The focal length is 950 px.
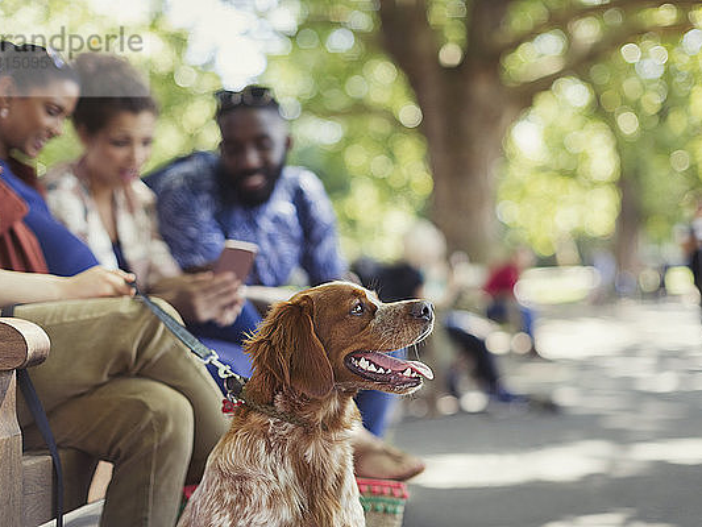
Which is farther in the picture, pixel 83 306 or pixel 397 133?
pixel 397 133

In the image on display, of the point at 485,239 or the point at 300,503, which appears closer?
the point at 300,503

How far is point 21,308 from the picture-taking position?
2.42 meters

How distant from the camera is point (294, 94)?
47.9 feet

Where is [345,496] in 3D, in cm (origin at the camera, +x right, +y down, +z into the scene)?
(-1, 57, 230)

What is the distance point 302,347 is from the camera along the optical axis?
2.23m

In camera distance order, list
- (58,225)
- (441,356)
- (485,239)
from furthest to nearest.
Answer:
(485,239)
(441,356)
(58,225)

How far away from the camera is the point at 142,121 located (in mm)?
3922

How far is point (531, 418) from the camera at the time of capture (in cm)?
785

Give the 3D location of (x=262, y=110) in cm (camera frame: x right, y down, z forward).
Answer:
(-37, -64, 396)

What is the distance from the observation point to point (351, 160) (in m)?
18.3

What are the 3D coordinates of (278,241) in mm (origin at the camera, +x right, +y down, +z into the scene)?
(-317, -95, 4139)

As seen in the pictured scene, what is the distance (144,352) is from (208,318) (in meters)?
0.66

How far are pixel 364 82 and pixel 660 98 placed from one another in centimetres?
464

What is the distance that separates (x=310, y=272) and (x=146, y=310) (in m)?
1.80

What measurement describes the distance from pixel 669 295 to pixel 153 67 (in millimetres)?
16899

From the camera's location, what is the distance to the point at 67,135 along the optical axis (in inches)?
332

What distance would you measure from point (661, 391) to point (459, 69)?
17.7 feet

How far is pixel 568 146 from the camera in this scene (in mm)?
23386

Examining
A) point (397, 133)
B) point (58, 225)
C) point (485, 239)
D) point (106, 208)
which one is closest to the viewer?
point (58, 225)

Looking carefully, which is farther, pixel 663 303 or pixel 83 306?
pixel 663 303

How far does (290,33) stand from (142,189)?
933cm

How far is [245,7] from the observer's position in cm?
1020
